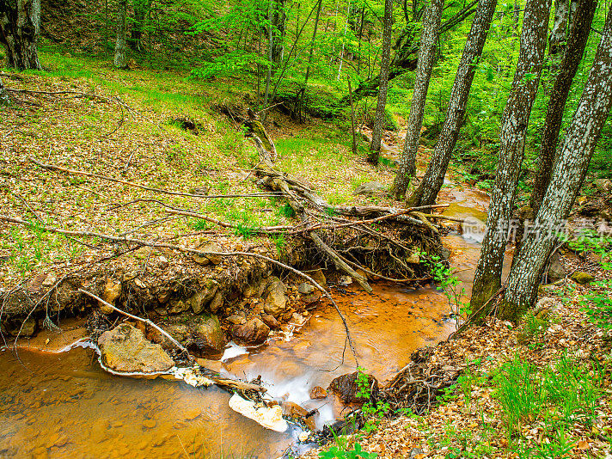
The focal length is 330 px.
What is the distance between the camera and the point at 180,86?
1556 cm

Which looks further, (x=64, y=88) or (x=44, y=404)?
(x=64, y=88)

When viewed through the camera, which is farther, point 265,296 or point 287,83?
point 287,83

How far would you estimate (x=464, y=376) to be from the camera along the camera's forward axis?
4333 millimetres

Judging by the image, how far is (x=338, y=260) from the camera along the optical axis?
7.50 meters

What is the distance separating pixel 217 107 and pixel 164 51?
27.2ft

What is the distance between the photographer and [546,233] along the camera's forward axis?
457cm

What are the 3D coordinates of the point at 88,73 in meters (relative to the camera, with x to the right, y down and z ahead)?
(-8.80, -6.31, 13.48)

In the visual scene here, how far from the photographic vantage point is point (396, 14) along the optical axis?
15.1 metres

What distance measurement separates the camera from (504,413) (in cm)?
332

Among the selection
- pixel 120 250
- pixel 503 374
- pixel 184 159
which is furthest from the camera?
pixel 184 159

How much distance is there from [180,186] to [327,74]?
9.88 metres

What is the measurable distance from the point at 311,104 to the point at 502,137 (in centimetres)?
1481

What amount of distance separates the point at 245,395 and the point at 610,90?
244 inches

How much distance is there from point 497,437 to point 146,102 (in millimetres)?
14189

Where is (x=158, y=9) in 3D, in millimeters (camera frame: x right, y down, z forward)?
(-8481, -12652, 19156)

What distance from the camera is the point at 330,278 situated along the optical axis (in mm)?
8384

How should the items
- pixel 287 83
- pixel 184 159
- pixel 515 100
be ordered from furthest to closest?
pixel 287 83 > pixel 184 159 > pixel 515 100

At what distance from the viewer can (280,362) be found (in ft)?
19.2

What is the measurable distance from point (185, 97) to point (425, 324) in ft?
43.2

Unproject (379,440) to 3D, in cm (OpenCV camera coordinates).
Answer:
(82, 235, 368)

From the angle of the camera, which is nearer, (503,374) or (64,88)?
(503,374)

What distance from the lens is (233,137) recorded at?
42.3 feet
